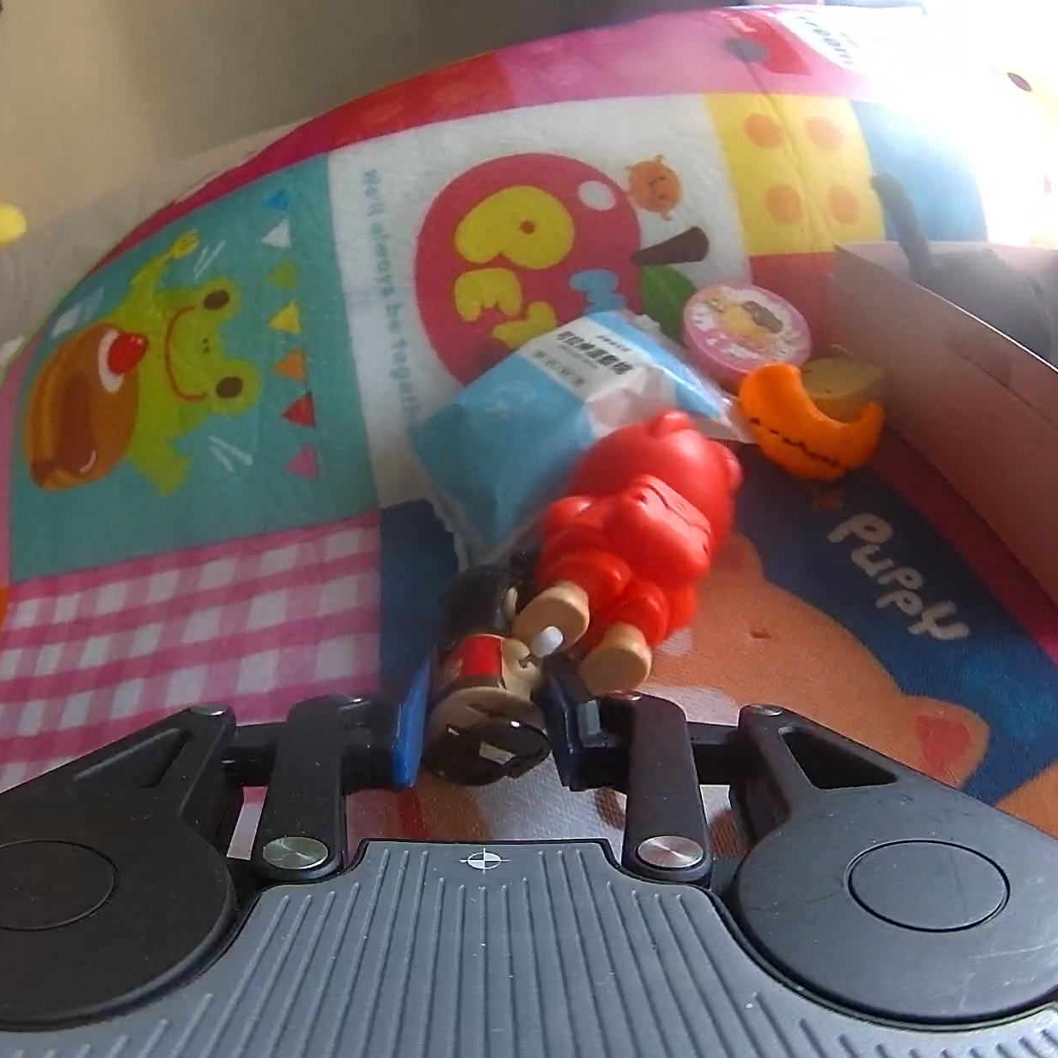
<question>If image x increased to the left instead, would the x of the red toy minus the x of the black plush cat be positive or negative? Return JSON.</question>
<answer>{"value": "positive"}</answer>
<question>Which side of the red toy, left or right in the camera view, faces away from the black plush cat? Return JSON.</question>
<answer>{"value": "left"}</answer>
